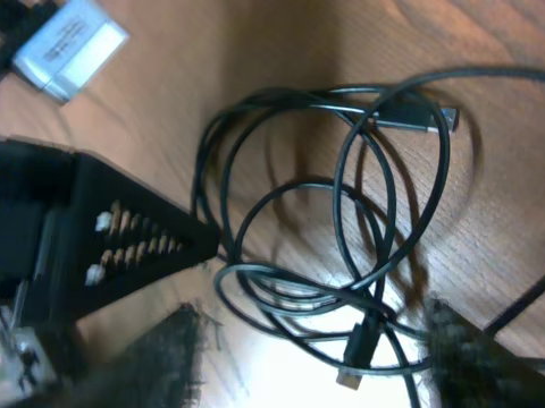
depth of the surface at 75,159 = 14.1 cm
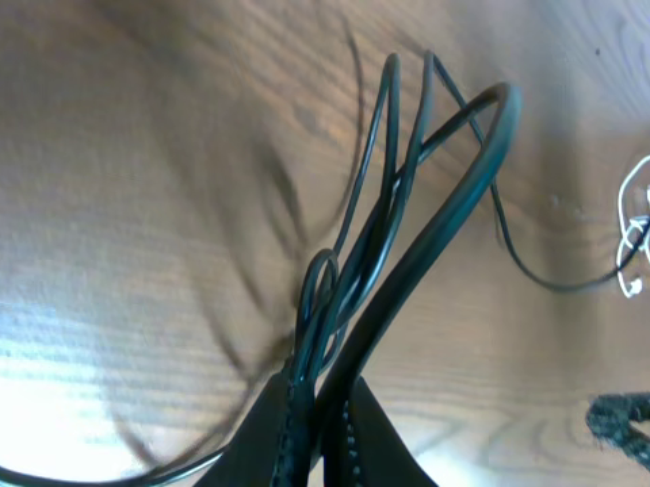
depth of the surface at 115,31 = 19.3 cm
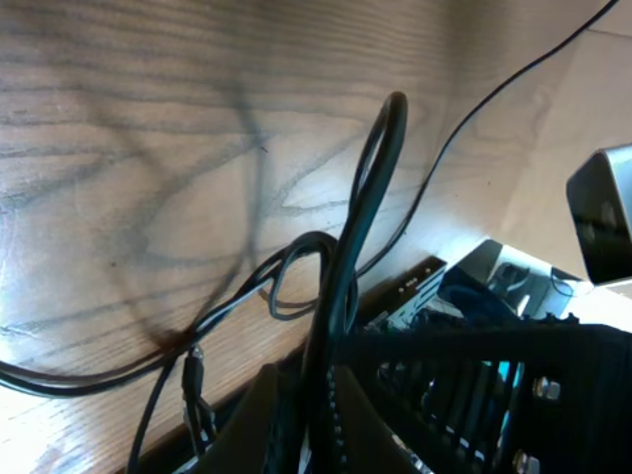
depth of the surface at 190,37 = 16.8 cm
